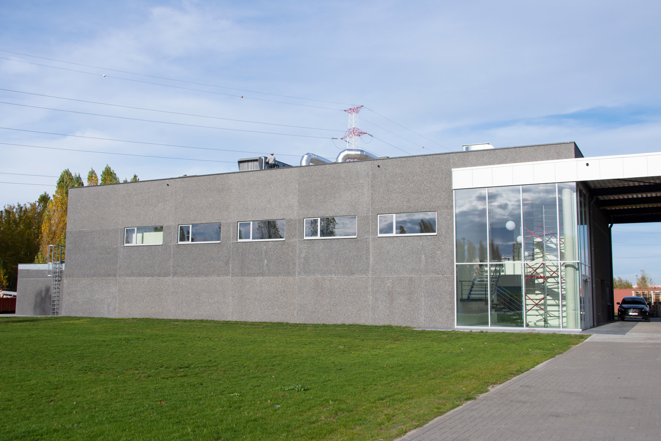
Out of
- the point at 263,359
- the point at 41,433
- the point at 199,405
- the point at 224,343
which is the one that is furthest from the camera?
the point at 224,343

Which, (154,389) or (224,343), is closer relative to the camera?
(154,389)

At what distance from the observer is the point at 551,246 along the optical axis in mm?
19781

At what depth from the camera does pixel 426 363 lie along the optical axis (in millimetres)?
11812

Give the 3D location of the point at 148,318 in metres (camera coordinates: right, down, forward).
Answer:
(-9.09, 4.89, 26.92)

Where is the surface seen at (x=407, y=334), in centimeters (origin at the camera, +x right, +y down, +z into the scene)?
(269, 396, 1873)

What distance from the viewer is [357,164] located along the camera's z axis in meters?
23.7

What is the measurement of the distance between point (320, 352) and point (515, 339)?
669 cm

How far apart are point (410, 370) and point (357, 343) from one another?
5552 millimetres

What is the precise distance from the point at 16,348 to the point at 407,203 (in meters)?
14.7

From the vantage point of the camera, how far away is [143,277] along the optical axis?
91.2 ft

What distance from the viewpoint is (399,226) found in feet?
74.0

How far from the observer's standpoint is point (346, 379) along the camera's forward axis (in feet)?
31.8

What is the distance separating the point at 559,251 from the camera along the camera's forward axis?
19672 millimetres

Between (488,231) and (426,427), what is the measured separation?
15.2 m

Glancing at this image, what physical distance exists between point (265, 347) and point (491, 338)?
23.8 feet

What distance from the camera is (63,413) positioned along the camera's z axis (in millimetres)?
7070

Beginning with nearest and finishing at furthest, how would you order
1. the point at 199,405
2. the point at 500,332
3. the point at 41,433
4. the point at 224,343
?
the point at 41,433 → the point at 199,405 → the point at 224,343 → the point at 500,332

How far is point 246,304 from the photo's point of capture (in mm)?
25281

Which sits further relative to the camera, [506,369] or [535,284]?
[535,284]

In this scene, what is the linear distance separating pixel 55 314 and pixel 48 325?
29.2 ft

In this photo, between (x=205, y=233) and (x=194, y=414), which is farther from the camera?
(x=205, y=233)

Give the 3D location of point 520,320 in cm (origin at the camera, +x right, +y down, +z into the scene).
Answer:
(703, 372, 2000)
